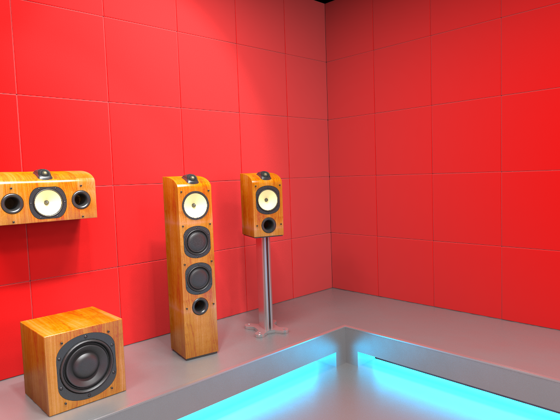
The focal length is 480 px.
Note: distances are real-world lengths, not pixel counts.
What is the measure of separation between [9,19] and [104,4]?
551 mm

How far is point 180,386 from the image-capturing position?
94.4 inches

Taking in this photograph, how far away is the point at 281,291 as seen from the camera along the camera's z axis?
3.94m

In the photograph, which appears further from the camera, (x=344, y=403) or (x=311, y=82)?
(x=311, y=82)

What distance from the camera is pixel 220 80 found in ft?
11.4

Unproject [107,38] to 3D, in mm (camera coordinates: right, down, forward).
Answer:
(-1028, -1021, 2889)

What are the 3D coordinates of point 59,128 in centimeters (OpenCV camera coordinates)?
(-124, -45, 272)

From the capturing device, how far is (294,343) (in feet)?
9.68

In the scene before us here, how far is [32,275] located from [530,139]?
3.07 meters

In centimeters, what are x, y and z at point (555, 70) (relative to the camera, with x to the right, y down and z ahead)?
(167, -85, 295)

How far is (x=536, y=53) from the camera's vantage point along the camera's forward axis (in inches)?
119

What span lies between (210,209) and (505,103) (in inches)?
80.2

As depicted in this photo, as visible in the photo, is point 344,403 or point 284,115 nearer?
point 344,403

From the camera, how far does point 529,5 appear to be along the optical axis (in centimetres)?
302

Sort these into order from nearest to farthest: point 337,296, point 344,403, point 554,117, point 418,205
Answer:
1. point 344,403
2. point 554,117
3. point 418,205
4. point 337,296

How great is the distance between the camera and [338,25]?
13.5 ft

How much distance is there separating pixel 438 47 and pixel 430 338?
2.03 m

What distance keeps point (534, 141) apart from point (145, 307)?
2681mm

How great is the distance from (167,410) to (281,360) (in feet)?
2.52

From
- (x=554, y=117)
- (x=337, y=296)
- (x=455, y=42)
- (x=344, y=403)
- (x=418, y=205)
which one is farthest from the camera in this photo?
(x=337, y=296)

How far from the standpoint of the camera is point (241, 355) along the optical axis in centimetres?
280

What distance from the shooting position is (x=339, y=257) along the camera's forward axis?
429 cm
